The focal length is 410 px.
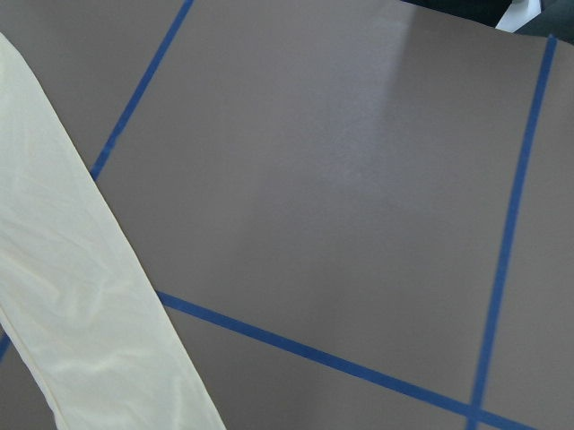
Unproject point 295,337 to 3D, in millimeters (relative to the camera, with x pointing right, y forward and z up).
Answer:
(6, 363, -108)

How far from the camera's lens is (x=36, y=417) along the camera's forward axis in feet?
1.13

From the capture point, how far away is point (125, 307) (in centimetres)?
37.1

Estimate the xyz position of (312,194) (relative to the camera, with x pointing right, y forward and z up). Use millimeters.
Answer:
(24, 404, 18)

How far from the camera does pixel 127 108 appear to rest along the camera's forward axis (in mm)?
433

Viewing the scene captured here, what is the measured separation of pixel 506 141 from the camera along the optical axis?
1.380 feet

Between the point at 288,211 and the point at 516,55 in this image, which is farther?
the point at 516,55

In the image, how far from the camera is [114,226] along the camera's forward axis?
0.39m

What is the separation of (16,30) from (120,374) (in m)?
0.40

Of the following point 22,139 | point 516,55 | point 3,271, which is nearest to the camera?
point 3,271

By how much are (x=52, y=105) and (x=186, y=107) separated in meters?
0.14

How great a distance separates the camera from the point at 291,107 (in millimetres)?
433

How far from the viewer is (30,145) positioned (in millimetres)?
421

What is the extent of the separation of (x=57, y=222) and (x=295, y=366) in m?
0.26

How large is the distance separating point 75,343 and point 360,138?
328mm

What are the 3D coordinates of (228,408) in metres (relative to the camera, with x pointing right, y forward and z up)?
(-0.050, 0.346, -0.163)

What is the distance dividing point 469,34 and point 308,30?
179mm

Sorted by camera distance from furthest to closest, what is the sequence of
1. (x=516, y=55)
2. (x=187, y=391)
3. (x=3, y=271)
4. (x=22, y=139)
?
(x=516, y=55)
(x=22, y=139)
(x=3, y=271)
(x=187, y=391)

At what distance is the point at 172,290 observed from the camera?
37.6cm

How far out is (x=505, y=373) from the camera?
354 millimetres

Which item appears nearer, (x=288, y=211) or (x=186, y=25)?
(x=288, y=211)

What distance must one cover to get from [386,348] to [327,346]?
51mm
